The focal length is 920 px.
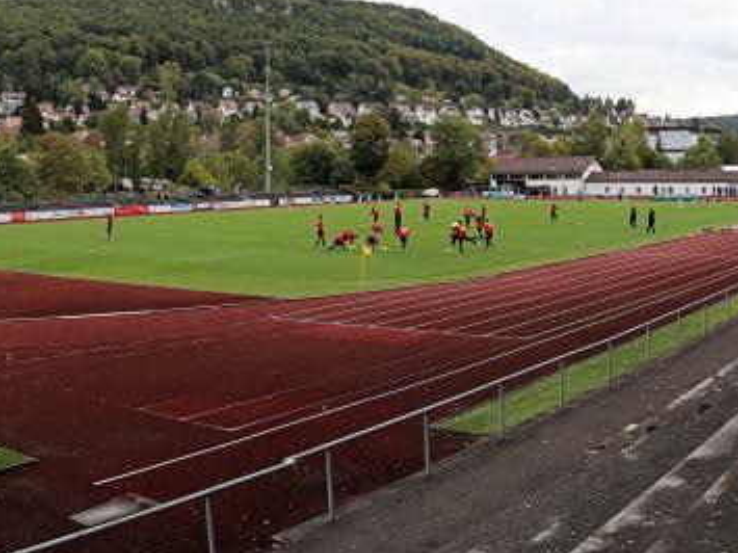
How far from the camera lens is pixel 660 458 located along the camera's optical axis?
1235cm

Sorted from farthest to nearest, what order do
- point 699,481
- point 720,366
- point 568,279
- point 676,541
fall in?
point 568,279 > point 720,366 > point 699,481 > point 676,541

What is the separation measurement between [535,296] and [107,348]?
1409 cm

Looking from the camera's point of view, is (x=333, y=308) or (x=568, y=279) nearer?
(x=333, y=308)

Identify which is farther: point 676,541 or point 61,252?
point 61,252

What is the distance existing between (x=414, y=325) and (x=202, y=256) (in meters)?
22.8

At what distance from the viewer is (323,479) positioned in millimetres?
13408

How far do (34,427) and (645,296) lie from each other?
2093cm

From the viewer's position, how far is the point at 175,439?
15938 millimetres

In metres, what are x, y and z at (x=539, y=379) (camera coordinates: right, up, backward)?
(3.57, -2.15, -19.10)

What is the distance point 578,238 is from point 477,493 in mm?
44667

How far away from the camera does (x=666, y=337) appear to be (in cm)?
2283

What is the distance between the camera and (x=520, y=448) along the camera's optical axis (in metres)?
13.5

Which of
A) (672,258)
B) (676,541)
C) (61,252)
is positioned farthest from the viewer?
(61,252)

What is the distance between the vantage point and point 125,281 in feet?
125

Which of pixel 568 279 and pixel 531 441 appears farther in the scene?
pixel 568 279

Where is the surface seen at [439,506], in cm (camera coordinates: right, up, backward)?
(87, -279, -1127)

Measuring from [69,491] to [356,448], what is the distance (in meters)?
4.27

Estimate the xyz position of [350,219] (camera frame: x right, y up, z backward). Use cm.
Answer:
(-149, 471, -7584)

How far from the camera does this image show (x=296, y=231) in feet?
203

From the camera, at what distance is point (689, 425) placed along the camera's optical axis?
14.0m

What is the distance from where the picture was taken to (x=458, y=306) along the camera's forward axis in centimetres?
2919

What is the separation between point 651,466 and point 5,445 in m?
10.5
